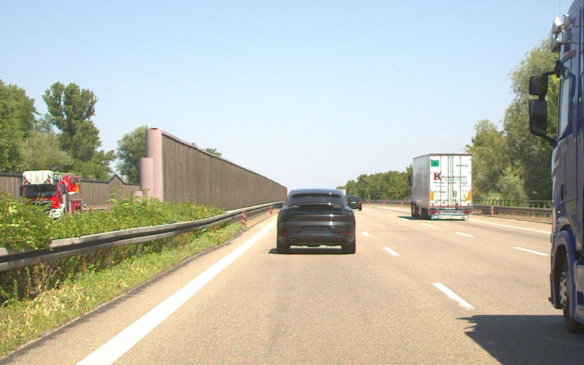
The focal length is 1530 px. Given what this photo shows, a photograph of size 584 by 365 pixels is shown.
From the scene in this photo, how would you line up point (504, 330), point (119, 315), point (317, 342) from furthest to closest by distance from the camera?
point (119, 315) > point (504, 330) > point (317, 342)

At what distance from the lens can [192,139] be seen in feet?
183

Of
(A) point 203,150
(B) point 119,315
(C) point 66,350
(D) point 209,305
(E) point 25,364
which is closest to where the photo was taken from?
(E) point 25,364

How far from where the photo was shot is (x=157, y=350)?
14775mm

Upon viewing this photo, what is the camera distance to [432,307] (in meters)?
20.4

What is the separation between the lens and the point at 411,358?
14205 mm

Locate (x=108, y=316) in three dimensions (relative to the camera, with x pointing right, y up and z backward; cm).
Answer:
(-223, -161, -1856)

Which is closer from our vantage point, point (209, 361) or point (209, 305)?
point (209, 361)

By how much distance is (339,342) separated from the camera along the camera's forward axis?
15622 mm

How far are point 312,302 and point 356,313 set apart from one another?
1856 mm

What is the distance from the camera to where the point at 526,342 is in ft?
51.4

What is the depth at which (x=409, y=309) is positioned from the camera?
20.1 meters

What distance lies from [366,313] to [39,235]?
14.7 feet

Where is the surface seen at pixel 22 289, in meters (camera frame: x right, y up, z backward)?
(-3.71, -1.47, -21.07)

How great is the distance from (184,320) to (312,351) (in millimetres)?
3598

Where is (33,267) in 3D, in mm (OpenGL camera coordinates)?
(-3585, -1173, -21225)

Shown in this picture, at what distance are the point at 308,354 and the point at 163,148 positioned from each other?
34.1 metres

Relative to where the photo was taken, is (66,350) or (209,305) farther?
(209,305)

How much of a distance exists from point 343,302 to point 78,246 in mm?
4874

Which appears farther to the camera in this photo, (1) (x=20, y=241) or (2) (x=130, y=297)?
(2) (x=130, y=297)

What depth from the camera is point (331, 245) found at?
36354mm

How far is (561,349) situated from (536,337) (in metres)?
1.16

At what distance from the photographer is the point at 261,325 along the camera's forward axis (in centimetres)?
1747
